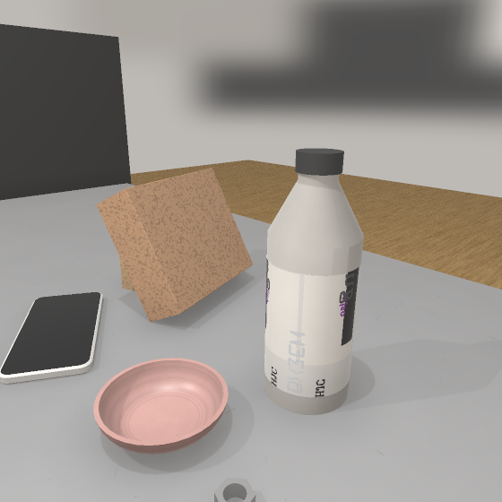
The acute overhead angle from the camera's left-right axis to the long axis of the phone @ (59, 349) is 76°.
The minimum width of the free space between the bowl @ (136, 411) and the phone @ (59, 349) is 50 mm.
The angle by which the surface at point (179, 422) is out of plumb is 90°.
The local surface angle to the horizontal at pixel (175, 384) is 39°.
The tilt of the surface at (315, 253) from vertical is 0°.
